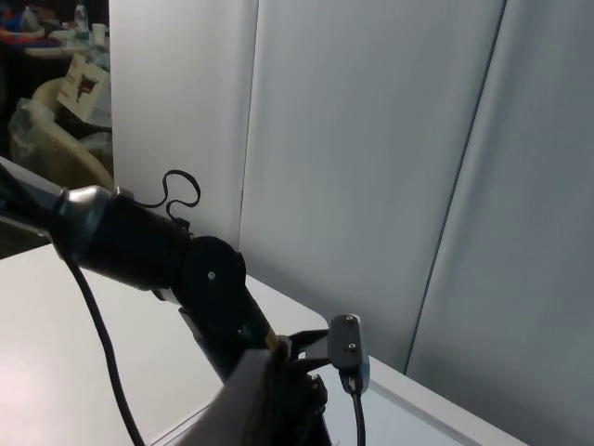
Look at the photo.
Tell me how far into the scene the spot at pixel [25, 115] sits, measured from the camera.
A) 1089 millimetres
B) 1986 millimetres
B
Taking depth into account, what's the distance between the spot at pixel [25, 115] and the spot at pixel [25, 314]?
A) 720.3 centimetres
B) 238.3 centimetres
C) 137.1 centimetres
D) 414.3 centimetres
C
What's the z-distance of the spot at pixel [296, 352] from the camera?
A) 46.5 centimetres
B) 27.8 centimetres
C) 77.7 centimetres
A
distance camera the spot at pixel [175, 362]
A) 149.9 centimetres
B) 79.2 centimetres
B
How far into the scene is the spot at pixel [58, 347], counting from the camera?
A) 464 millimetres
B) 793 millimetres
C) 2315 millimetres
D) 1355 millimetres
B
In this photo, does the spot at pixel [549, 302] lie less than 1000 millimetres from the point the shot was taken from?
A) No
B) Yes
B
